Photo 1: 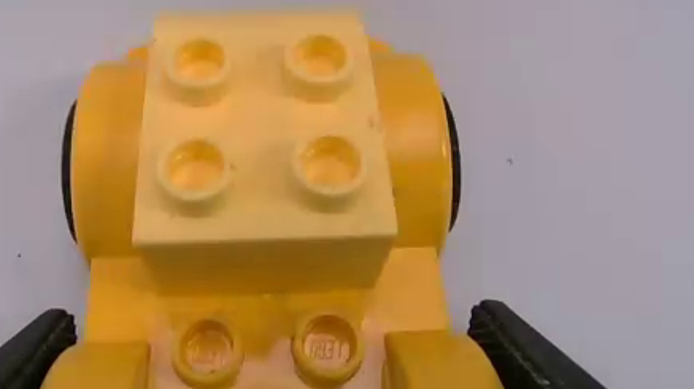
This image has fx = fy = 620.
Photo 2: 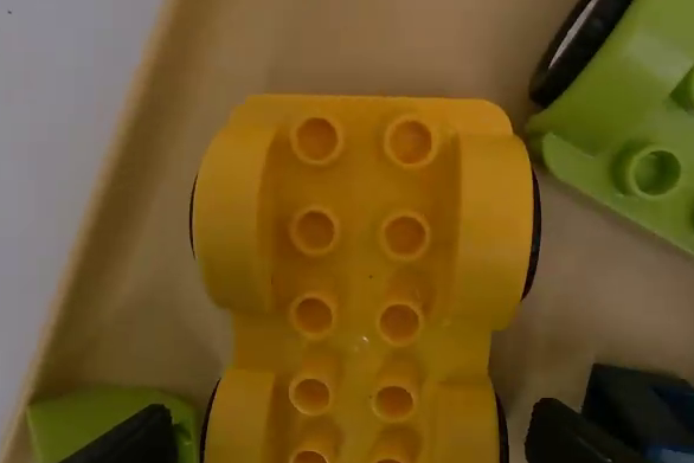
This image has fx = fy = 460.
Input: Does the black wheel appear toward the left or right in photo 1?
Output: left
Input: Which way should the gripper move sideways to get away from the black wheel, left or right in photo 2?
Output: left
